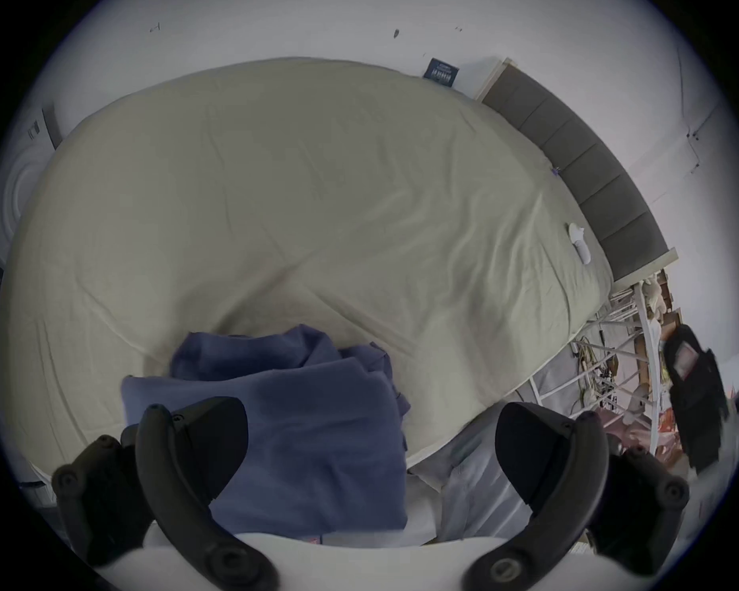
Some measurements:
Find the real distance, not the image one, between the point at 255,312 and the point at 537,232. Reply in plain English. Somewhere around 537 mm.
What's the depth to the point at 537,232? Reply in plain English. I'd estimate 396 mm.
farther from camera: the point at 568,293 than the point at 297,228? yes
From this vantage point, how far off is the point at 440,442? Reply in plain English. It's roughly 207 mm from the lens.
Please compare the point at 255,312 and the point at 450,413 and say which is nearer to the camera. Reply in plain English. Should be the point at 255,312.
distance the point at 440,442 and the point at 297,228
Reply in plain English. They're about 279 mm apart.
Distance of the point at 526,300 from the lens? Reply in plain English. About 302 mm from the camera.
